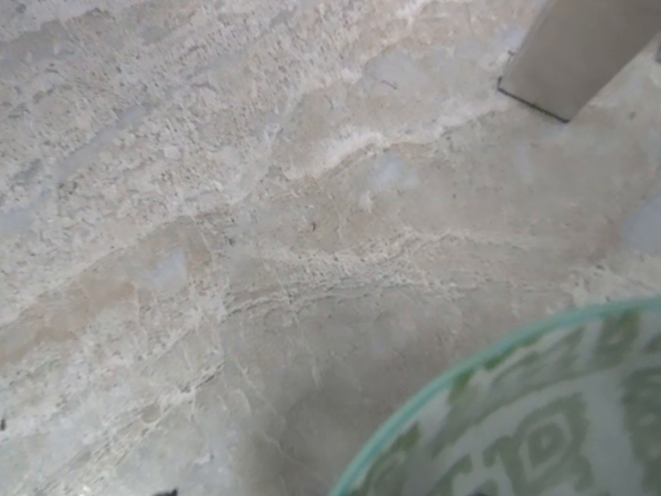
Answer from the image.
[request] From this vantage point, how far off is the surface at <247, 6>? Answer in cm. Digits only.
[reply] 14.3
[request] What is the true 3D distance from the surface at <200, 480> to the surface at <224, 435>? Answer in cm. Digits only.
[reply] 1.1
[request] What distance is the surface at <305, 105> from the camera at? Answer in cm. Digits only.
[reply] 13.9
